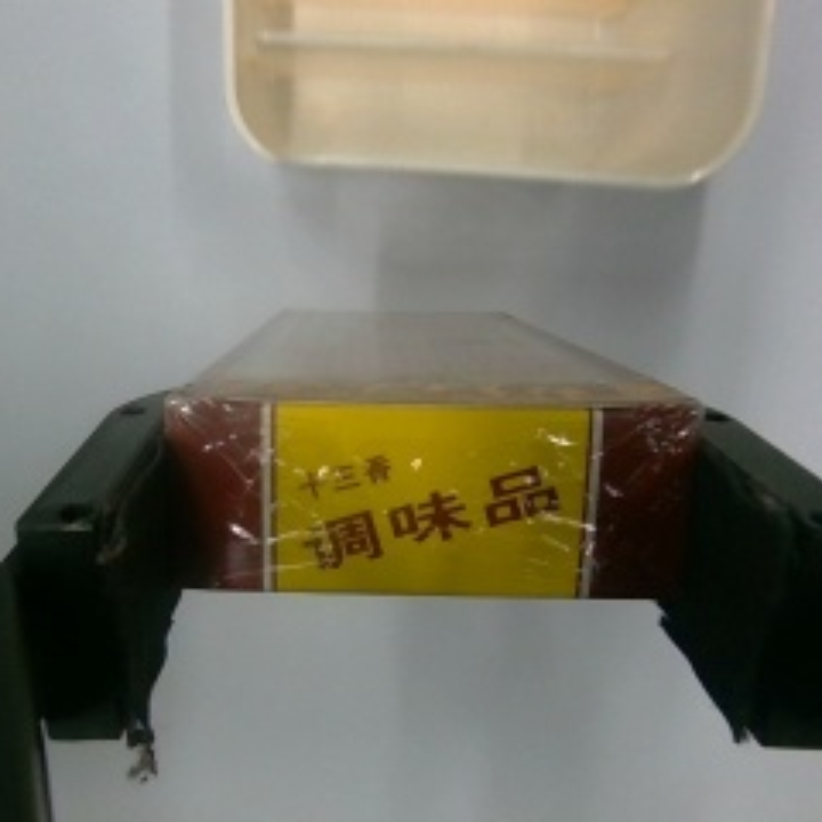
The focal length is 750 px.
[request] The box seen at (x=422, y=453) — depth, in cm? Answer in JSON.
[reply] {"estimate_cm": 7.2}
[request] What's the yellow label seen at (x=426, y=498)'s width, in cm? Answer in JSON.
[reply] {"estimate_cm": 1.9}
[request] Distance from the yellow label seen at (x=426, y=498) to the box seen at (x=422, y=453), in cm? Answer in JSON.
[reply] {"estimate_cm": 0.5}
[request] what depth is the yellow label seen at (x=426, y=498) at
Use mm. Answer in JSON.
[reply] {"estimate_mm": 73}
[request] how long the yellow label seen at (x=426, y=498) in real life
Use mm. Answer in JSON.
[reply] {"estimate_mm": 31}
